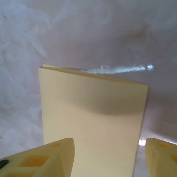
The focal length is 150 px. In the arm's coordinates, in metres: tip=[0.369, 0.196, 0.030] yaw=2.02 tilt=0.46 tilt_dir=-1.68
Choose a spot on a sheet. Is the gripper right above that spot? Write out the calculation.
Sheet: at (94, 118)
Where the gripper would land: (119, 131)
Gap right in the image: about -0.022 m
Gap up in the image: about 0.007 m
Image right, in the arm's axes = (cos(yaw), sin(yaw)) = (cos(2.02), sin(2.02)) = (-0.434, 0.901)
Image up, in the arm's axes = (-sin(yaw), cos(yaw)) = (-0.901, -0.434)
Move = gap right * image right + gap up * image up = -0.022 * (-0.434, 0.901) + 0.007 * (-0.901, -0.434) = (0.003, -0.023) m
New position = tip + move = (0.369, 0.196) + (0.003, -0.023) = (0.372, 0.173) m
Distance to move = sqrt(0.003^2 + (-0.023)^2) = 0.023 m
Lined up (within 0.02 m)? 0.023 >= 0.02, so no
